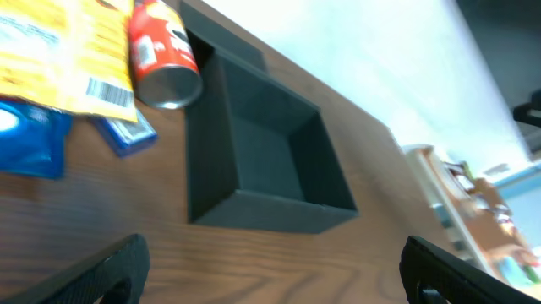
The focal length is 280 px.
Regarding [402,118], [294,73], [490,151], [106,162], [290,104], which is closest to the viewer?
[106,162]

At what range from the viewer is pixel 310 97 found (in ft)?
2.217

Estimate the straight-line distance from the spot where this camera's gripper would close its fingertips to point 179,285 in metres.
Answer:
0.178

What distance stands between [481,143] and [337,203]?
1569 millimetres

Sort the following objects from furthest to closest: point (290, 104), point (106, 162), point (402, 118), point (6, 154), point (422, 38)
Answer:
point (402, 118), point (422, 38), point (290, 104), point (106, 162), point (6, 154)

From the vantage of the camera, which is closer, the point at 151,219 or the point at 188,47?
the point at 151,219

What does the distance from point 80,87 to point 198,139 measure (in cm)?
12.1

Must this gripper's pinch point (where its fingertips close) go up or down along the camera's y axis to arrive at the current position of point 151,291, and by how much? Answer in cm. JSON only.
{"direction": "down", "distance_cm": 7.7}

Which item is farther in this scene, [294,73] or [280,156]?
[294,73]

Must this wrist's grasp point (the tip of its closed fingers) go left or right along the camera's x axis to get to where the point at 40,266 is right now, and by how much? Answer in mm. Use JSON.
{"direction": "left", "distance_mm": 152}

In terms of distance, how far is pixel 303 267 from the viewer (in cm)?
34.9

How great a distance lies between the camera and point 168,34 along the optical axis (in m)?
0.292

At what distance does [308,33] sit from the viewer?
0.695 meters

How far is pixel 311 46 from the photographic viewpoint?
72.9cm

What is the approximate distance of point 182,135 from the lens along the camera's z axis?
1.061ft

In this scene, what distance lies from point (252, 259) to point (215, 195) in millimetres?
97

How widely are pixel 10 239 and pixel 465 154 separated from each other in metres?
1.876

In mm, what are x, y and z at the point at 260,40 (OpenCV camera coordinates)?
(-28, -268, 659)

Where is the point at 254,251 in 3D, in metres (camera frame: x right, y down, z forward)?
(-0.021, 0.111, 0.308)

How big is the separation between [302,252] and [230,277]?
122 mm

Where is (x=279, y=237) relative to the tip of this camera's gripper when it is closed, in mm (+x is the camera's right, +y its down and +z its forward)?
(10, 74, 250)

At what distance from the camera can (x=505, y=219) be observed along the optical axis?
1.023 meters

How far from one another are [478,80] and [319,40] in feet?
2.380

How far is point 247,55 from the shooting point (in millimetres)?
553

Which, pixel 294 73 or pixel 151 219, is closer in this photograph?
pixel 151 219

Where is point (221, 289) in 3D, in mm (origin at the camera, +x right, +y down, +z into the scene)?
(-48, 129, 258)

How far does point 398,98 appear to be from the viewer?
3.265 ft
